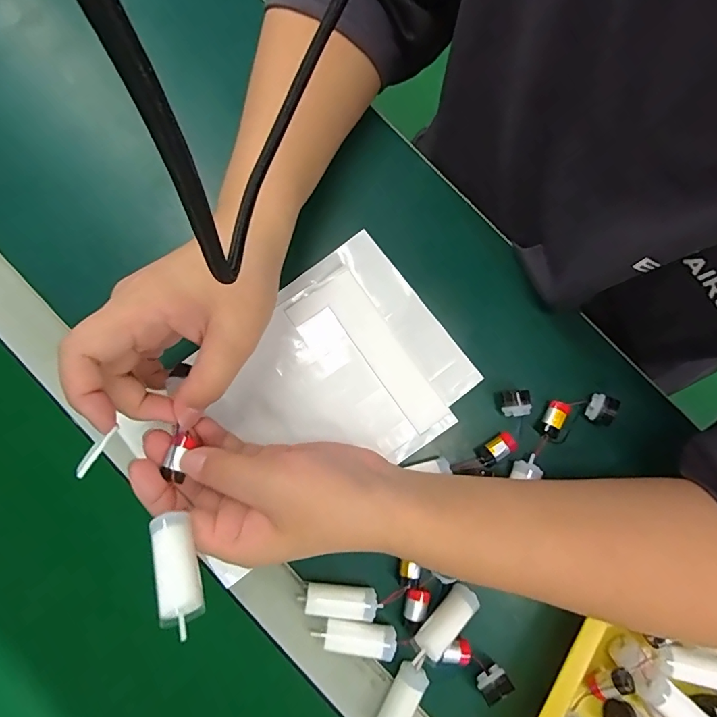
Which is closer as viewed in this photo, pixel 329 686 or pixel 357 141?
pixel 329 686

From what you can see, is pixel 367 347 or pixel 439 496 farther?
pixel 367 347

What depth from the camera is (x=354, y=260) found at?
36.3 centimetres

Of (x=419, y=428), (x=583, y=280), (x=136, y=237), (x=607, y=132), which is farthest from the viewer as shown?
(x=136, y=237)

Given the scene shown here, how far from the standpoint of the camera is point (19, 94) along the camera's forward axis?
36.1 cm

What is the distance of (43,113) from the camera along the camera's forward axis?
366mm

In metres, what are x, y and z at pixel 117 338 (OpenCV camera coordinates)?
(-0.119, -0.010, 0.226)

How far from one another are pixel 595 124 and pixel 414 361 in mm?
190

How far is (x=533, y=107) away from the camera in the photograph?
0.277 metres

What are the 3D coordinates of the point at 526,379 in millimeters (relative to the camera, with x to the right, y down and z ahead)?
(131, 16, 355)

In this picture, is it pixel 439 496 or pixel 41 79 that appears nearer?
pixel 439 496

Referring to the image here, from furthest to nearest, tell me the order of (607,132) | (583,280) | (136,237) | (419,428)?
1. (136,237)
2. (419,428)
3. (583,280)
4. (607,132)

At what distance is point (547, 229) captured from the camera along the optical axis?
311mm

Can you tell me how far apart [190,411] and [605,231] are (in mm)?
264

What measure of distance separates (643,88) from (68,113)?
15.90 inches

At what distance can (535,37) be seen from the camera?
0.251 meters

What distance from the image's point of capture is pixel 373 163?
37.6 cm

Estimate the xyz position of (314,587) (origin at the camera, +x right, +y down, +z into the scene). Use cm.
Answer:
(-3.1, 16.1, 32.3)

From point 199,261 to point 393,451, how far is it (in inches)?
7.45

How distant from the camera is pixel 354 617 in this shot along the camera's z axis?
31.3 cm

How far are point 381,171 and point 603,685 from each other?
41.0cm

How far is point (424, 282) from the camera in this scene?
1.250ft

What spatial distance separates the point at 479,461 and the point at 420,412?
2.18 inches
